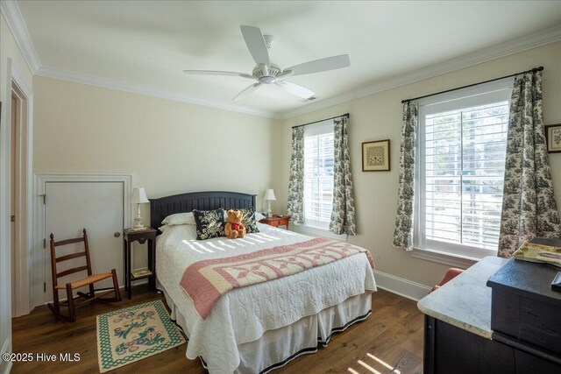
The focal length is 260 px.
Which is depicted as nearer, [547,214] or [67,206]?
[547,214]

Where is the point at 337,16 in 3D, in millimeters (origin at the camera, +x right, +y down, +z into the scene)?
(445, -1325, 2012)

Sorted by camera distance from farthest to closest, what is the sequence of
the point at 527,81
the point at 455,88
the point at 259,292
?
the point at 455,88 > the point at 527,81 > the point at 259,292

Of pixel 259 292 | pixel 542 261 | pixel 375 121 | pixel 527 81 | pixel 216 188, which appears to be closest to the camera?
pixel 542 261

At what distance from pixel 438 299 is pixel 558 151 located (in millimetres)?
2146

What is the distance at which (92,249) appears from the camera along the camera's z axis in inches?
125

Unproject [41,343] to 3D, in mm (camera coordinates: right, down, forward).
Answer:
(-2031, 1334, 2207)

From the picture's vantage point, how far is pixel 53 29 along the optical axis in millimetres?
2193

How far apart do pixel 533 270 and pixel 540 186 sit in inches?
69.1

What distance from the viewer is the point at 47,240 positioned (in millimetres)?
2918

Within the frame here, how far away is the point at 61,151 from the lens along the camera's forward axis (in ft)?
9.82

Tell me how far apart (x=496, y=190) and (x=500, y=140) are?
47cm

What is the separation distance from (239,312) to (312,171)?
9.85 ft

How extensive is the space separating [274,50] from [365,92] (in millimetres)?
1592

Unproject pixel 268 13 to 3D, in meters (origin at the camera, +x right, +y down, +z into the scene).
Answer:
(-0.09, -1.32, 1.98)

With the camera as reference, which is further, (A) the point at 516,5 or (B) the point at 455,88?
(B) the point at 455,88

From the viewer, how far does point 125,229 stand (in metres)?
3.31

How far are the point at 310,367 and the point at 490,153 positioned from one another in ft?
8.32

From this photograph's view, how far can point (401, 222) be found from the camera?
3.06 m

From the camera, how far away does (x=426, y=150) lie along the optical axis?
9.78 feet

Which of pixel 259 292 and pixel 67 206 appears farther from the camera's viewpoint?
pixel 67 206

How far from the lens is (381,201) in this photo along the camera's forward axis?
3400mm

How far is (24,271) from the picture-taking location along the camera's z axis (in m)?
2.66
